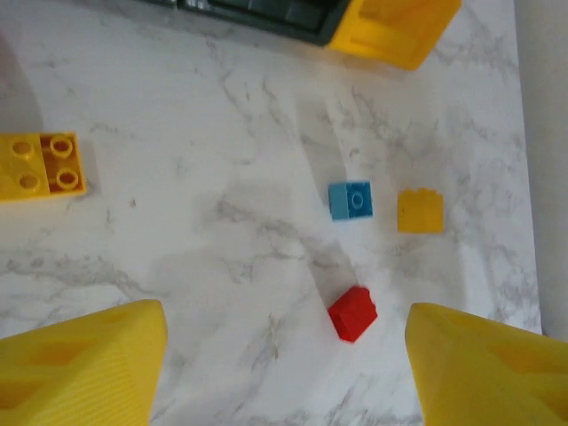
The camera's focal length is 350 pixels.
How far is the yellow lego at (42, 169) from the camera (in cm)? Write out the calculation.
True span ≈ 3.2 cm
Opposite edges: (41, 133), (43, 197)
Apparent span = √((43 - 41)² + (197 - 133)²) = 64 px
Distance from the camera = focal length · true span / apparent span = 350 · 3.2 / 64 = 17.5 cm
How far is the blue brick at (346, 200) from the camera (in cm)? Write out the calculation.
True span ≈ 3.6 cm
Opposite edges: (330, 202), (371, 198)
Apparent span = √((371 - 330)² + (202 - 198)²) = 41 px
Distance from the camera = focal length · true span / apparent span = 350 · 3.6 / 41 = 30.7 cm
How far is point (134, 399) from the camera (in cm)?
7.8
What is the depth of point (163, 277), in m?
0.217
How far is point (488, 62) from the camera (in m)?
0.508
